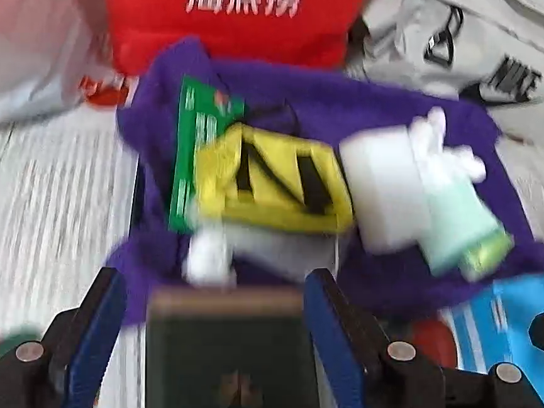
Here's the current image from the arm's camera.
Work out how far the yellow pouch is from the camera's viewpoint. (Unit: inches) Format: JSON
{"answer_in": 9.9}
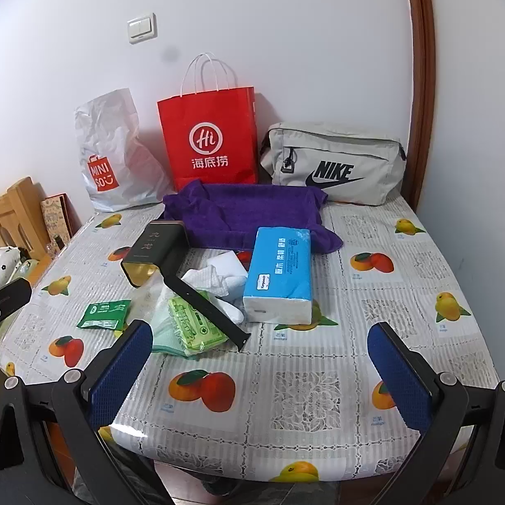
Work out how far the blue tissue pack is from the camera's viewpoint. (Unit: inches) Format: JSON
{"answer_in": 12.5}
